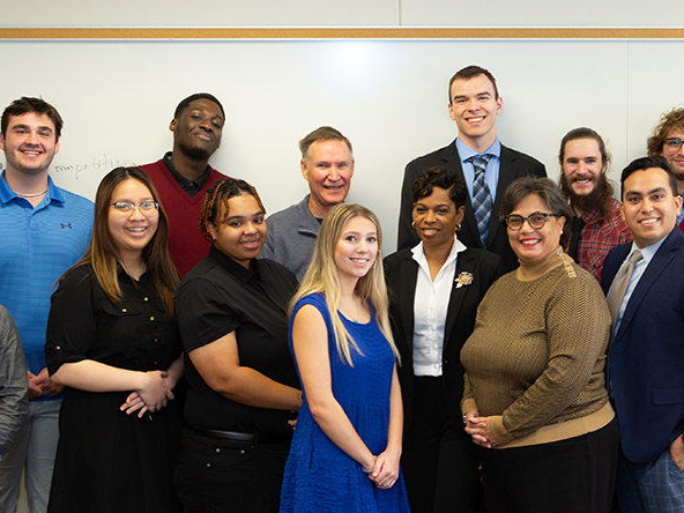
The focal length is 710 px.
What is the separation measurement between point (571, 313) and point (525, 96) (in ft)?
5.67

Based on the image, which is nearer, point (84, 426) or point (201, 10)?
point (84, 426)

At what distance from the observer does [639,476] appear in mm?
2218

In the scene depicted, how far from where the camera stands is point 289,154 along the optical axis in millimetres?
3609

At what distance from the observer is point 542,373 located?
6.84 ft

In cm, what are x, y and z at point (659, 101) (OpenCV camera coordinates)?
(160, -78, 339)

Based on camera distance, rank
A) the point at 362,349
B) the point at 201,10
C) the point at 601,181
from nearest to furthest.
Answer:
the point at 362,349 → the point at 601,181 → the point at 201,10

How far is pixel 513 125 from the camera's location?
349cm

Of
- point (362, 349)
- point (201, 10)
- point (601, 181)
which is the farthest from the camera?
point (201, 10)

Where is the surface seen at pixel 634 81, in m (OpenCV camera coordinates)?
(1.47, -0.88, 3.40)

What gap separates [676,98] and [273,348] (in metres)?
2.41

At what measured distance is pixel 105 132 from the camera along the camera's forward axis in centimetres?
366

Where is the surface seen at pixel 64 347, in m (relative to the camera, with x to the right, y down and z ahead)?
(-0.90, 0.30, 2.47)

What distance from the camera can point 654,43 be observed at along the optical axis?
3397mm

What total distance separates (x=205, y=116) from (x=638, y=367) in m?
2.22

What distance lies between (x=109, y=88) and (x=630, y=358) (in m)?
2.77

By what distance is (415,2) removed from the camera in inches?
140

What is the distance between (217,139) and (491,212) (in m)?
1.33

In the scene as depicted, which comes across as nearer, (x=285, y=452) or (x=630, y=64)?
(x=285, y=452)

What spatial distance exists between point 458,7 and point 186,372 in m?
2.23

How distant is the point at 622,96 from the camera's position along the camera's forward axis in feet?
11.2

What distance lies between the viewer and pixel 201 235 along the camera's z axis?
3335mm
